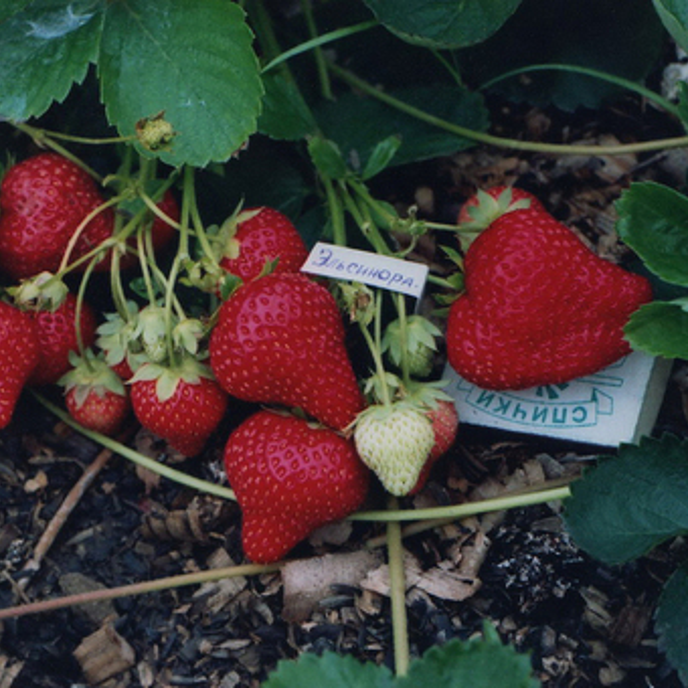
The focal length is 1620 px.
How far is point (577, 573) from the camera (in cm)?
38.2
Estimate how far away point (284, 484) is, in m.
0.373
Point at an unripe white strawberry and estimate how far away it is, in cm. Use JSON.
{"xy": [395, 444], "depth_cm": 36.3}
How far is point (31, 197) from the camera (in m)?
0.402
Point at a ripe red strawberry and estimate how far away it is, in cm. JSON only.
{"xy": [539, 306], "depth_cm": 37.0}
